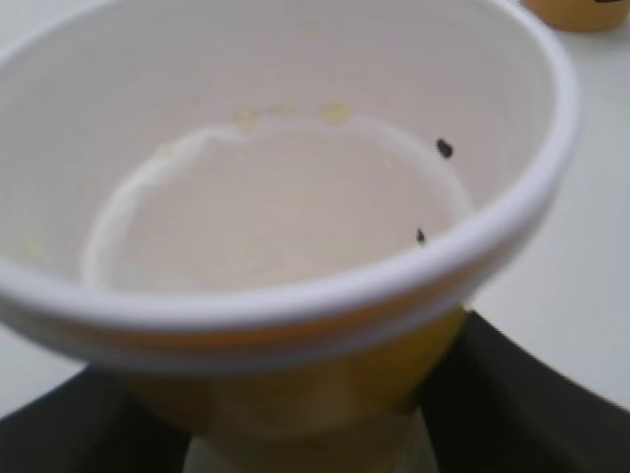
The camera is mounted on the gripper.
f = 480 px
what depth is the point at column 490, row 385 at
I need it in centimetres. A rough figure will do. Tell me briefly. Looks like 8 centimeters.
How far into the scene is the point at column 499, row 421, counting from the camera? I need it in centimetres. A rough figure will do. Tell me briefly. Somewhere near 7 centimeters.
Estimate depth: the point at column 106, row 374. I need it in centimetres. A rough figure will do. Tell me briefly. It's roughly 8 centimeters from the lens.
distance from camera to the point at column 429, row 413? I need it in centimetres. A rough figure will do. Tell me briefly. I'd estimate 11 centimeters.
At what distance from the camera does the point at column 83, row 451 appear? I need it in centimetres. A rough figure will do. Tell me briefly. It's about 6 centimeters away.
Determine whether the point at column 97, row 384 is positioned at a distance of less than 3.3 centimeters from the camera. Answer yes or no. no
